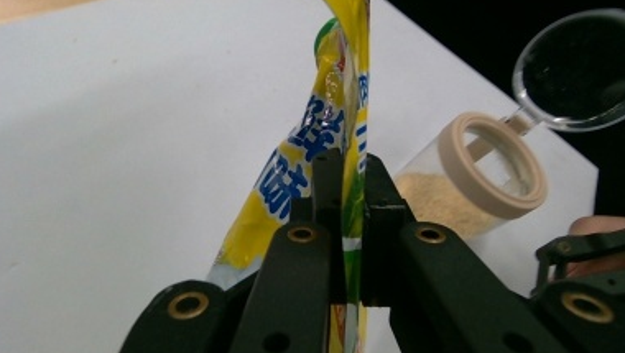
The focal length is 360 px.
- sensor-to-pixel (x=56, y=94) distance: 243 millimetres
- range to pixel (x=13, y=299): 176 millimetres
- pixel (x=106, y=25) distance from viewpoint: 293 millimetres
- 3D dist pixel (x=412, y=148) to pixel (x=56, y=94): 302 millimetres
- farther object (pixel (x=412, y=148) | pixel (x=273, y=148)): Pixel (x=412, y=148)
